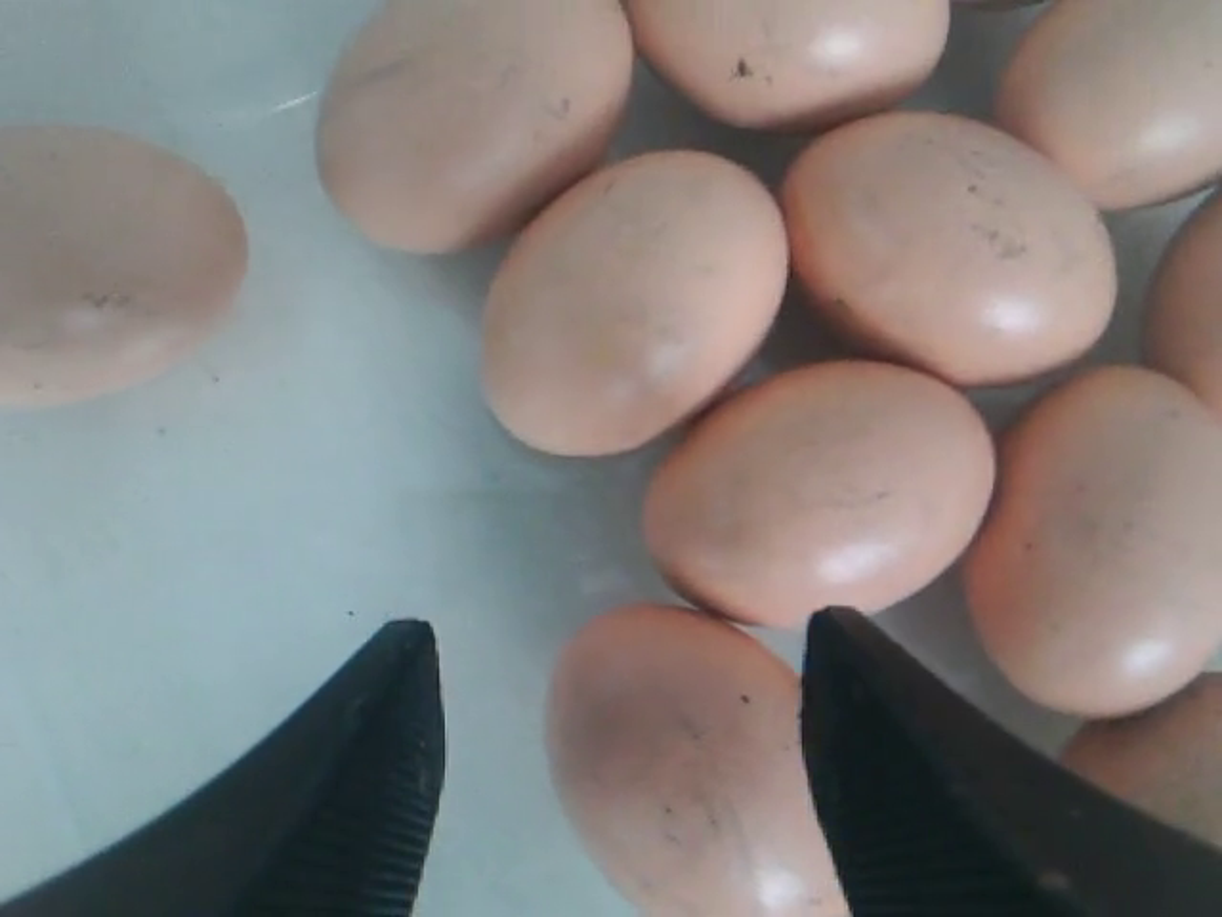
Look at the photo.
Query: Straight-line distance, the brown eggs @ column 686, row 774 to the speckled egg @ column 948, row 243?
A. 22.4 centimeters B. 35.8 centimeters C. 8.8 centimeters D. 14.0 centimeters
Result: C
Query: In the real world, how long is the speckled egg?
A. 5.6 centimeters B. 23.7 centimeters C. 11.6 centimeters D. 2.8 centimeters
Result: A
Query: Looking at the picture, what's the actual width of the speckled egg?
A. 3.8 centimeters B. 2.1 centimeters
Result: A
